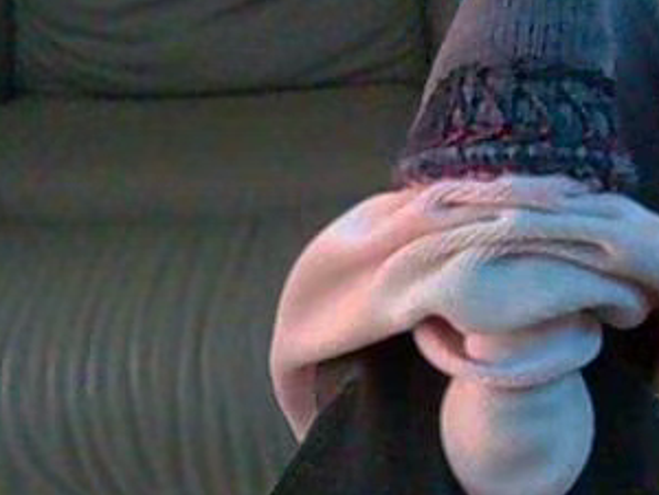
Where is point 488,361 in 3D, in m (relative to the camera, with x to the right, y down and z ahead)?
(0.012, 0.008, 0.063)

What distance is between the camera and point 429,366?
72 millimetres

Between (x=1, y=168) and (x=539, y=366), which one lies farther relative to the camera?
(x=1, y=168)

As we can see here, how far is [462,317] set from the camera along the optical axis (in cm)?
6.3

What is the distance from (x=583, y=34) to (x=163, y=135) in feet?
2.854

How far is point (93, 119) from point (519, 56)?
945 mm

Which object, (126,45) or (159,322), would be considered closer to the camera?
(159,322)

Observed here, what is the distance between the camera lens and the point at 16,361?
0.657 meters

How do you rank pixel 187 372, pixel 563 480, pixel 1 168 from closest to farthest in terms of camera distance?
1. pixel 563 480
2. pixel 187 372
3. pixel 1 168

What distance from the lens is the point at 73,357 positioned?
25.61 inches

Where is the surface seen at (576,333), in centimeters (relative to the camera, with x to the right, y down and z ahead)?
(1.9, 0.7, 6.5)

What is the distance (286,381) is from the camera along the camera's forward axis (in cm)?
8.2

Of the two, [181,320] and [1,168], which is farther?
[1,168]

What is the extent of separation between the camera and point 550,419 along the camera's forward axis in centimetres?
6.1

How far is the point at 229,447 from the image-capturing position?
2.058 feet

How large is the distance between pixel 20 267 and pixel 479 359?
2.332ft

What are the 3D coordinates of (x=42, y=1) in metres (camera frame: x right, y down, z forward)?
(-0.310, -0.268, 1.012)

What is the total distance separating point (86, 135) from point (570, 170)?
917 millimetres

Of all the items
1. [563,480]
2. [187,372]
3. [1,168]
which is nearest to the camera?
[563,480]

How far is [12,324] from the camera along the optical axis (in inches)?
26.51

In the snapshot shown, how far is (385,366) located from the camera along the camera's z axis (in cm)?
7.2

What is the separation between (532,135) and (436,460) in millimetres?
27
